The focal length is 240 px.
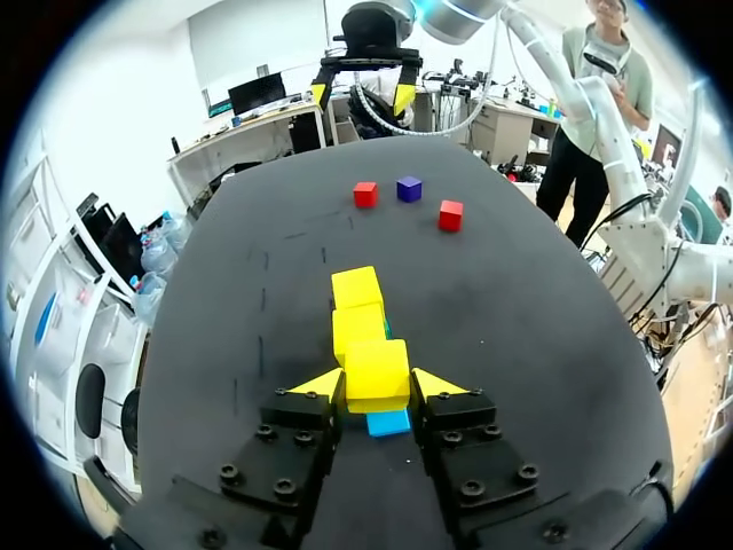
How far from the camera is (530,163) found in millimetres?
1722

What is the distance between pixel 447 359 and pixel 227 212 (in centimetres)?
49.8

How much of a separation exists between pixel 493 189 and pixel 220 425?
21.52 inches

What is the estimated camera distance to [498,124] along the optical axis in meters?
1.38

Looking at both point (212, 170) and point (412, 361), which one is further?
point (212, 170)

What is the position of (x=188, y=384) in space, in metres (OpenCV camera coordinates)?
(-0.221, 0.122, 0.198)

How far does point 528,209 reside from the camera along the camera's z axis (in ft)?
1.18

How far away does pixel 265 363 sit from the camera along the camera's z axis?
21.8 cm

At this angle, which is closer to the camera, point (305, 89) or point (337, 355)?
point (337, 355)

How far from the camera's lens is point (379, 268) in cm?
29.0

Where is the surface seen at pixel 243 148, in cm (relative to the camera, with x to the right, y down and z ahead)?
(-171.2, -168.3, 239.6)

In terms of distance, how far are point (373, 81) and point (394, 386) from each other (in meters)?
2.03

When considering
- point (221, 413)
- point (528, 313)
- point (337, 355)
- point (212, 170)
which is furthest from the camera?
point (212, 170)

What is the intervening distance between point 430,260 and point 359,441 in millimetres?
216

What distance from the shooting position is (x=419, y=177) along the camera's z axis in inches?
17.30

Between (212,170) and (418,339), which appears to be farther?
(212,170)

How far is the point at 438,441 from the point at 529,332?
8.25 inches

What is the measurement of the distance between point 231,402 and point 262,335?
0.08 metres

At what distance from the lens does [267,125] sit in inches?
90.04

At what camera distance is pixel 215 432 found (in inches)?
6.51

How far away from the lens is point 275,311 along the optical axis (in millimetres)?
260

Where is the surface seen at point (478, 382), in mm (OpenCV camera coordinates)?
(91, 92, 191)

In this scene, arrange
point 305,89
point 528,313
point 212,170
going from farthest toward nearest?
point 212,170 > point 305,89 > point 528,313
